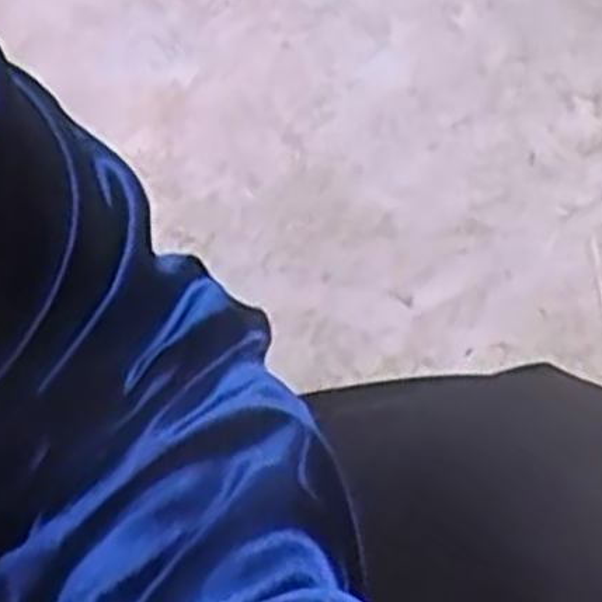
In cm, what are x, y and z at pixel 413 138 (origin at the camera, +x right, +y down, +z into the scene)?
(11.8, -17.1, 109.0)

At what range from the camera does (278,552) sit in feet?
0.963

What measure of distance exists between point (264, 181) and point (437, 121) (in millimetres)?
197

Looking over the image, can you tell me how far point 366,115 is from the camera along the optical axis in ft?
3.675

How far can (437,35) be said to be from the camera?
1.245m

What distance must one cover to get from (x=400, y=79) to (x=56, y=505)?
936 millimetres

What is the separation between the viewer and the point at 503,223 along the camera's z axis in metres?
1.067

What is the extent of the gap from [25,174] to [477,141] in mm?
875

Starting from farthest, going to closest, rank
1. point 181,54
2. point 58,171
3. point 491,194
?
point 181,54, point 491,194, point 58,171

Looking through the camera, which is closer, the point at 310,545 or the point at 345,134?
the point at 310,545

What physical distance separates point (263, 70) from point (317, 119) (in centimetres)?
10.7

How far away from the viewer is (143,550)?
11.54 inches

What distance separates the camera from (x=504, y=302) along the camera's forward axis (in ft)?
3.461

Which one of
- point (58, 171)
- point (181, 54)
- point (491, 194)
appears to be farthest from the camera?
point (181, 54)

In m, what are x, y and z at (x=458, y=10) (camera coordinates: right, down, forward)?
(0.192, -0.356, 1.257)

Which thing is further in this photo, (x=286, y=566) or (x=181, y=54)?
(x=181, y=54)

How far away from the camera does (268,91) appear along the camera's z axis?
116.2 cm

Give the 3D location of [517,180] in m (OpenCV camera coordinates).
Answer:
(0.231, -0.129, 1.103)

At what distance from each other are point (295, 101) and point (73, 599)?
905 millimetres

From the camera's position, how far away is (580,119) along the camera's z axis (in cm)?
115.8

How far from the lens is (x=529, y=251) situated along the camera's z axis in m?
1.070

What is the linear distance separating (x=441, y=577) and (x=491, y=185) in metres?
0.812
